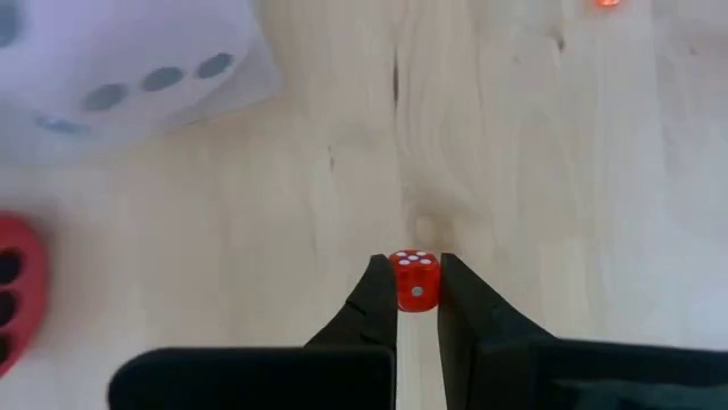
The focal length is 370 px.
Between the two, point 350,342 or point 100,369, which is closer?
point 350,342

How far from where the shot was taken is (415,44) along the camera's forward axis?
181 millimetres

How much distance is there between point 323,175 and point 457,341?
0.127m

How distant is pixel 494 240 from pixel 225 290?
0.131m

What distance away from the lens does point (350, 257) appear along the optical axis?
0.177 meters

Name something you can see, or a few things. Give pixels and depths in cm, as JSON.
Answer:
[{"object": "tiny red die", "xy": [415, 283], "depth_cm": 9.1}]

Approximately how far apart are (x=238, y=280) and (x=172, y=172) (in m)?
0.060

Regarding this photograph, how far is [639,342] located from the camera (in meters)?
0.180

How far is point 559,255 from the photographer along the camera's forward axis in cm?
18.1

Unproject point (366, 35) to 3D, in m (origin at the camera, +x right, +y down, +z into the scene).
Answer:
(0.000, -0.086, 0.181)

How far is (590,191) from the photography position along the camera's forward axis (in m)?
0.183

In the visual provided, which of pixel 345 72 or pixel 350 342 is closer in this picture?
pixel 350 342

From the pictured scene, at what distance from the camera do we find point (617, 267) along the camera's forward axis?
0.182 meters

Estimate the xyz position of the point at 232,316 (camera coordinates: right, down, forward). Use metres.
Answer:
(-0.064, 0.050, 0.174)

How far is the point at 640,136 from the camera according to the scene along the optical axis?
7.29 inches

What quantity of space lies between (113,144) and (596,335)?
0.252 metres

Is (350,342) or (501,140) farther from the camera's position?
(501,140)

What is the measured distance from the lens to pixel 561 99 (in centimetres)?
18.4
